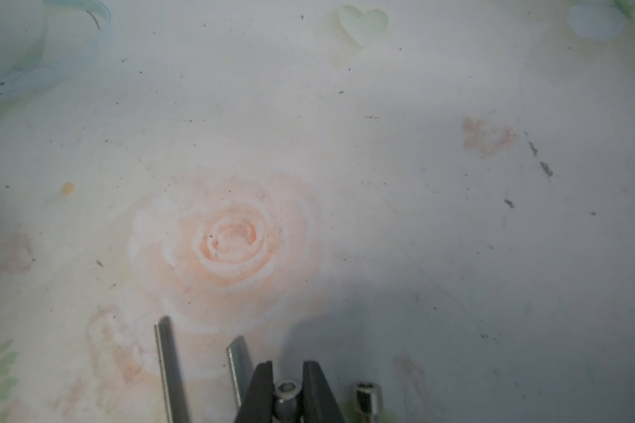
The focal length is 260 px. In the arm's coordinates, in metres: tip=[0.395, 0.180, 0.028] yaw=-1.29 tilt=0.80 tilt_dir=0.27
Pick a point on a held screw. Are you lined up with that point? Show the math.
Held screw: pixel (286, 397)
Where the gripper would land if it went straight down: (283, 372)
Gap right in the image ≈ 0.001 m
Gap up in the image ≈ -0.004 m
Image right, in the arm's axes = (cos(yaw), sin(yaw)) = (cos(-1.29), sin(-1.29)) = (0.277, -0.961)
Image up, in the arm's axes = (-sin(yaw), cos(yaw)) = (0.961, 0.277)
Move = gap right * image right + gap up * image up = 0.001 * (0.277, -0.961) + (-0.004) * (0.961, 0.277) = (-0.004, -0.002) m
Target = tip + move = (0.395, 0.180) + (-0.004, -0.002) = (0.391, 0.178) m
Length of the move = sqrt((-0.004)^2 + (-0.002)^2) = 0.004 m
Lined up (within 0.02 m)? 0.004 < 0.02, so yes
